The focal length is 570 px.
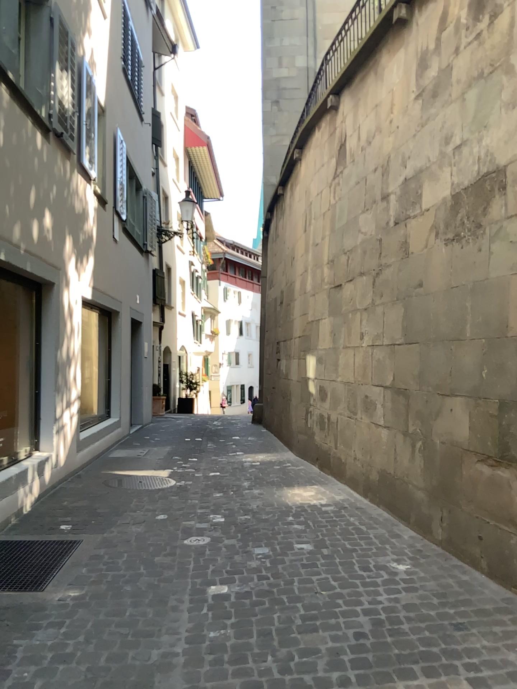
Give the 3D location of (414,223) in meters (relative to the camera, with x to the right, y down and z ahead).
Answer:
(1.18, -0.91, 4.37)

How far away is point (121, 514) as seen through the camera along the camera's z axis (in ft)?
15.4

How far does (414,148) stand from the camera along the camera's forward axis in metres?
4.44

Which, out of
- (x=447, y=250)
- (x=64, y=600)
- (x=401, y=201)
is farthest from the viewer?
(x=401, y=201)

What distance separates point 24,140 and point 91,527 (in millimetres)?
3229

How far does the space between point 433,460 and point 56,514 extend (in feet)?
9.90

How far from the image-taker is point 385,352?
4.86m

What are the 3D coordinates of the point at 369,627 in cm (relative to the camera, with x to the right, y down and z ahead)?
(51, 134, 269)

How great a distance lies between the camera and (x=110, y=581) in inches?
132

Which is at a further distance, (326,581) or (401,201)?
(401,201)

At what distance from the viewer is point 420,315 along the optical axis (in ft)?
13.8

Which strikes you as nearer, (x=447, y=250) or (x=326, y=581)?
(x=326, y=581)

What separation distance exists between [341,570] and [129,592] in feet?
4.03

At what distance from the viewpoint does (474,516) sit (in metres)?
3.40

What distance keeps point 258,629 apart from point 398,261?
303 cm

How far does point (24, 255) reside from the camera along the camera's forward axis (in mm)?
4762

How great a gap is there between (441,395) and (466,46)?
2.29 m

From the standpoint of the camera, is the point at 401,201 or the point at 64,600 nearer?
the point at 64,600

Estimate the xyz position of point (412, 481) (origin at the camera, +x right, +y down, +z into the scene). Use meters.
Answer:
(1.13, 1.03, 4.25)

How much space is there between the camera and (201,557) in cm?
369

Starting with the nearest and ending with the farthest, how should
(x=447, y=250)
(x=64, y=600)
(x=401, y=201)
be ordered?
(x=64, y=600) < (x=447, y=250) < (x=401, y=201)

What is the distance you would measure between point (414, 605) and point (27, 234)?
4056 mm

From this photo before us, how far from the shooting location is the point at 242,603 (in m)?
3.01
